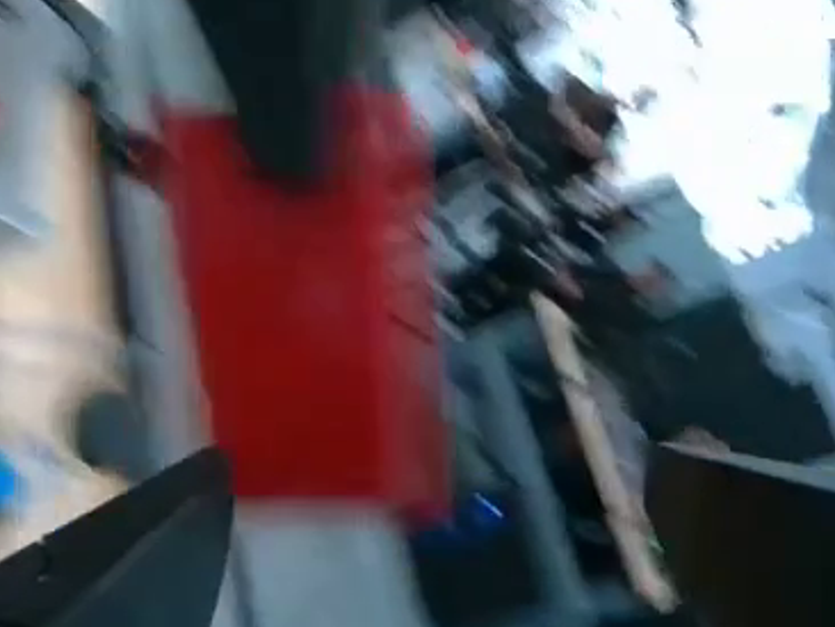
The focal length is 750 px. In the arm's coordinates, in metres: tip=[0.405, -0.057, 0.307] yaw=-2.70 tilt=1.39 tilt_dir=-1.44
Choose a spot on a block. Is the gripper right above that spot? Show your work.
Block: at (304, 299)
Spot straight below the gripper: (353, 518)
Error right in the image ≈ -0.029 m
Error up in the image ≈ 0.017 m
Image right, in the arm's axes = (cos(yaw), sin(yaw)) = (cos(-2.70), sin(-2.70)) = (-0.904, -0.427)
Image up, in the arm's axes = (-sin(yaw), cos(yaw)) = (0.427, -0.904)
Move = error right × image right + error up × image up = -0.029 × (-0.904, -0.427) + 0.017 × (0.427, -0.904) = (0.033, -0.003) m
Target = tip + move = (0.405, -0.057) + (0.033, -0.003) = (0.438, -0.060) m
Distance to move = √(0.033² + (-0.003)²) = 0.033 m
Lined up (within 0.02 m)? 0.033 ≥ 0.02, so no
